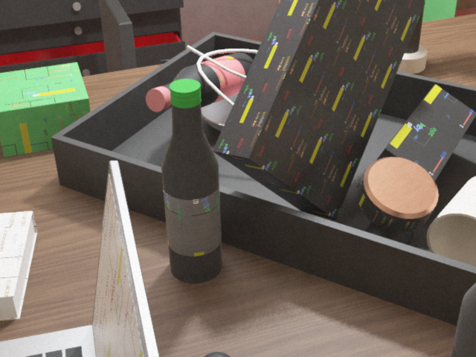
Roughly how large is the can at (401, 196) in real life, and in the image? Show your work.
Real size ≈ 8.2 cm
Endpoints: (363, 177), (431, 211)
Size in the image = √((431 − 363)² + (211 − 177)²) = 76 px
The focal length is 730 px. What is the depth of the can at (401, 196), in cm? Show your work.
Depth = focal length × real size ÷ size in the image = 730 × 8.2 ÷ 76 = 78.8 cm
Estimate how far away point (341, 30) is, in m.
0.83
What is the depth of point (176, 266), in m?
0.81
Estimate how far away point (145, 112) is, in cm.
109.8
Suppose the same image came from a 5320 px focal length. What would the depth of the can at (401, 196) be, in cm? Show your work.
Depth = focal length × real size ÷ size in the image = 5320 × 8.2 ÷ 76 = 574.0 cm
